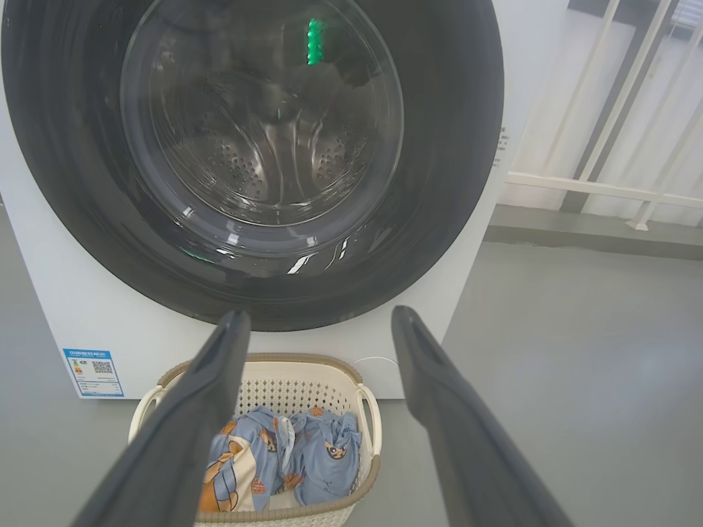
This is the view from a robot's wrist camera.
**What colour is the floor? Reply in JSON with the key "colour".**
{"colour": "grey"}

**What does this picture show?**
A gripper's two fingers reach toward a laundry basket of clothes sitting in front of a white front-loading washing machine.

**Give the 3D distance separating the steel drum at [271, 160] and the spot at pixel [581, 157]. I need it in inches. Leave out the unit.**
56.0

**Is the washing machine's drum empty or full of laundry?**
It looks empty.

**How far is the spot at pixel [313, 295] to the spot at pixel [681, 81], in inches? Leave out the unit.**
58.6

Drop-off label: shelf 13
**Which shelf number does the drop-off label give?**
Shelf 13

